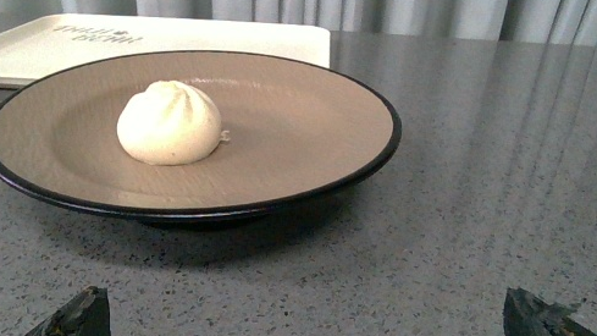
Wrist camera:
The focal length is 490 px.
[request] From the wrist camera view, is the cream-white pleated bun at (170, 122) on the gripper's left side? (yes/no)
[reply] Yes
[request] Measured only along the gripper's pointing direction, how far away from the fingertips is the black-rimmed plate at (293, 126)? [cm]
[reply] The black-rimmed plate at (293, 126) is 21.3 centimeters ahead.
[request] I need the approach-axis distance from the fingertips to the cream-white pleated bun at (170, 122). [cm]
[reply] It's 16.0 centimeters.
